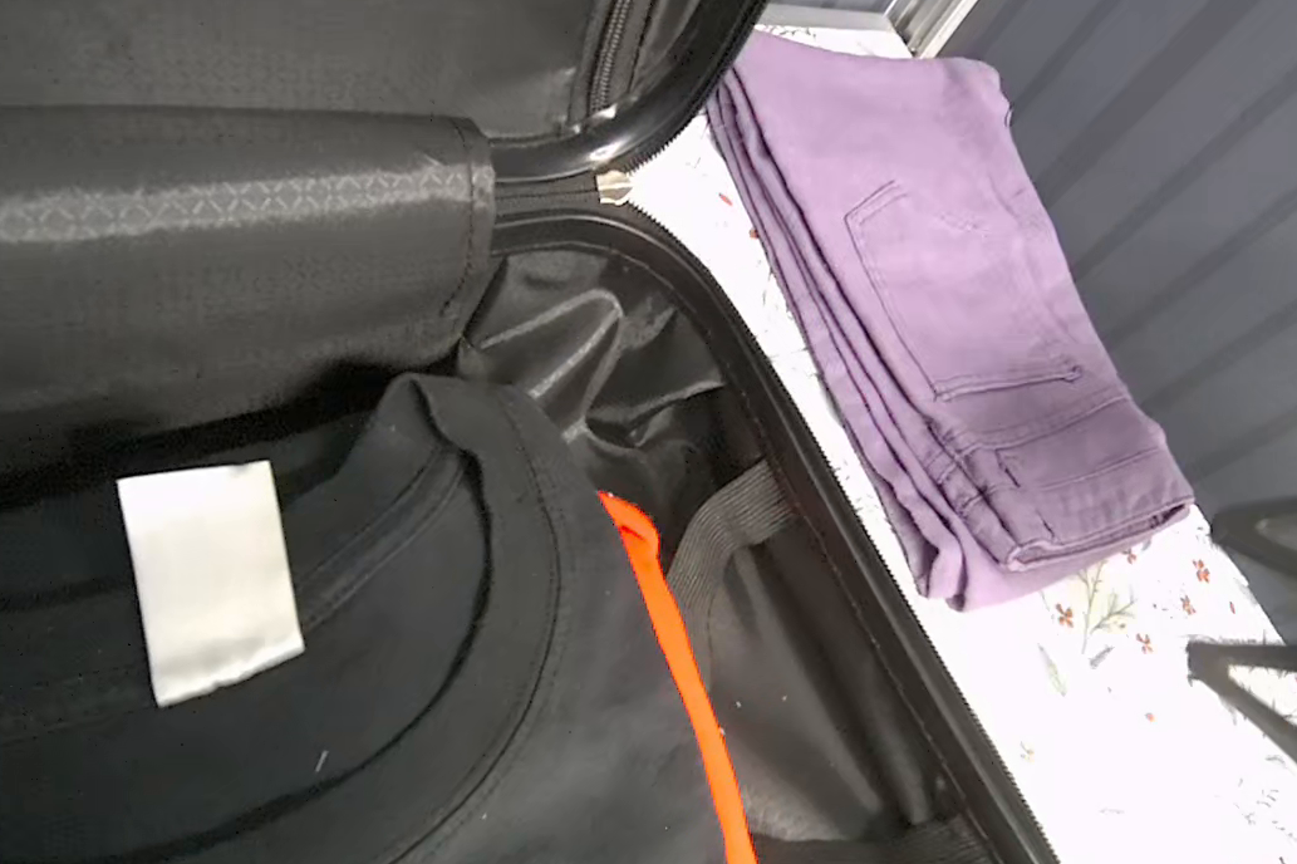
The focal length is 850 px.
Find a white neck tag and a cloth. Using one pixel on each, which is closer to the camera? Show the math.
White neck tag: pixel (202, 520), depth ≈ 19.2 cm
Cloth: pixel (1022, 469), depth ≈ 45.2 cm
Comparison: 19.2 < 45.2
Closer to the camera: white neck tag
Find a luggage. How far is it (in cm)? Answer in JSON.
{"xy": [77, 118], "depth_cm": 18.5}
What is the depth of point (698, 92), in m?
0.256
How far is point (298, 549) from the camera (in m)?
0.203
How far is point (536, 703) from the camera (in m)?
0.217
